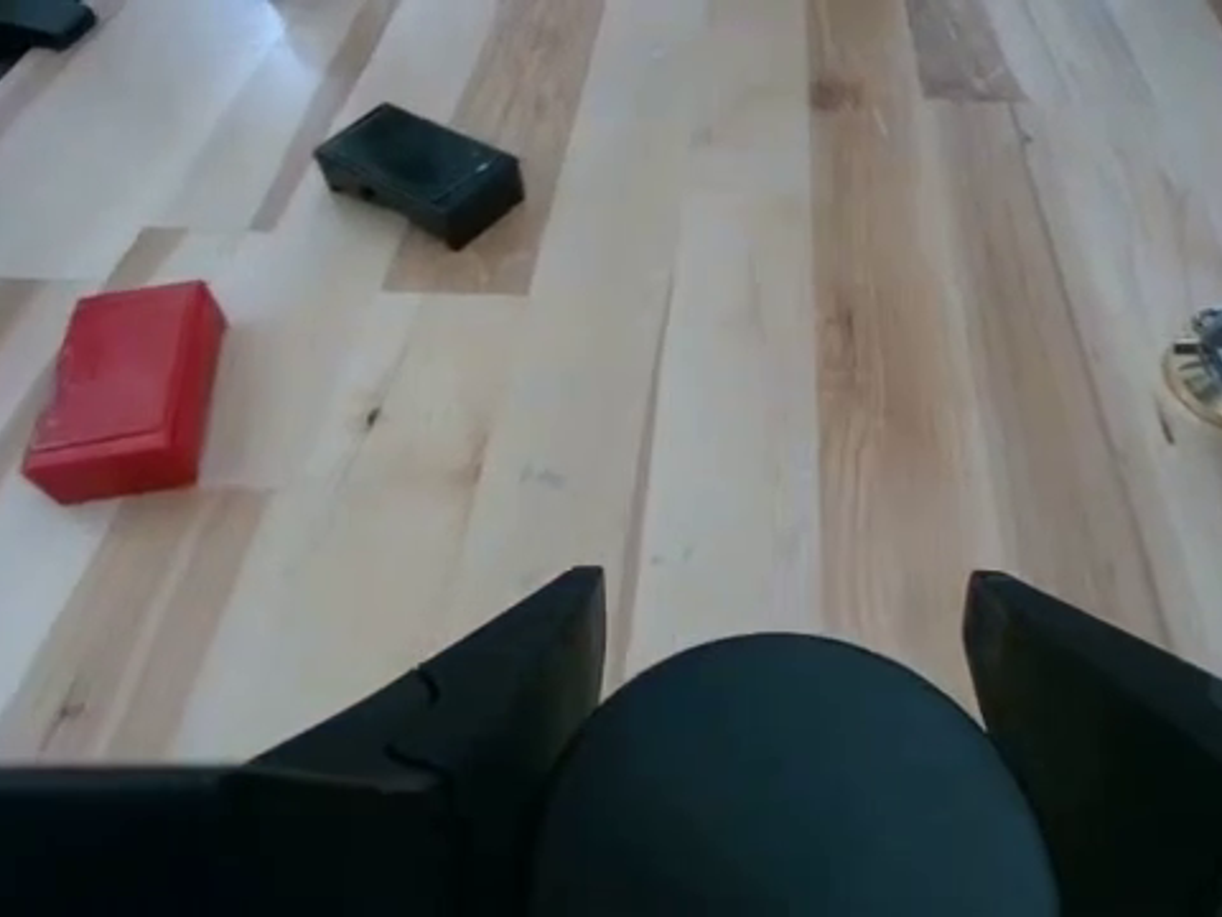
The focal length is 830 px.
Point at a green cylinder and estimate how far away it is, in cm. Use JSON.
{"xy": [787, 765], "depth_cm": 7.3}
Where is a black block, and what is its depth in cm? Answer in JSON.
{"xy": [421, 171], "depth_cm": 26.3}
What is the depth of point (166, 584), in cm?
19.5
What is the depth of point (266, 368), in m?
0.23
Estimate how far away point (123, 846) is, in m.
0.04
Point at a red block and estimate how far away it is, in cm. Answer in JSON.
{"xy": [126, 388], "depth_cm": 21.0}
